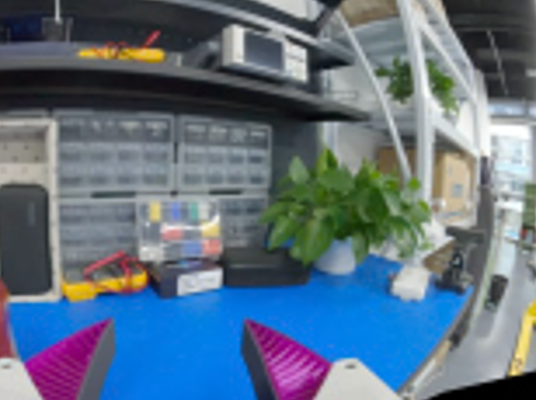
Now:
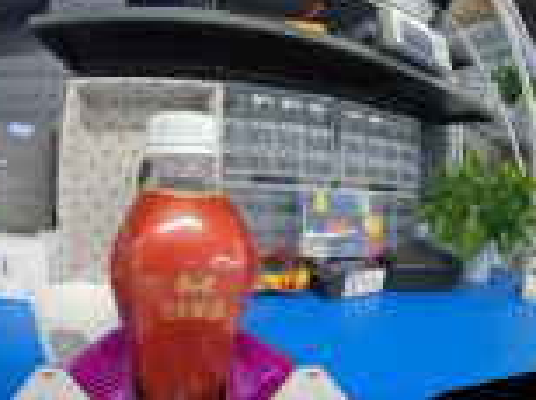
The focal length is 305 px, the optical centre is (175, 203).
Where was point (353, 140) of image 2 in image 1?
[193, 151]
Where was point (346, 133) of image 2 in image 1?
[185, 146]
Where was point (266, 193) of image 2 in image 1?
[105, 206]
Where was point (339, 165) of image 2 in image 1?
[177, 175]
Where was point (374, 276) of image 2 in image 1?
[209, 276]
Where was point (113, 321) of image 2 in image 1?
out of view
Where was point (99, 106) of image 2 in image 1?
out of view
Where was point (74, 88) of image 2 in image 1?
out of view
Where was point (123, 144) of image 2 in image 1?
out of view
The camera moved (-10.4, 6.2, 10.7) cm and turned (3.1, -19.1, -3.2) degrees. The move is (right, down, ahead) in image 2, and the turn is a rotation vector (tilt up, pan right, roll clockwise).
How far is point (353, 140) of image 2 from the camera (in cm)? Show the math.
Match in image 1: (193, 151)
Lens distortion: too large to triangulate
Depth by eye ≈ 57.4 cm
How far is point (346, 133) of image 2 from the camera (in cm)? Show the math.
Match in image 1: (185, 146)
Lens distortion: too large to triangulate
Depth by eye ≈ 57.2 cm
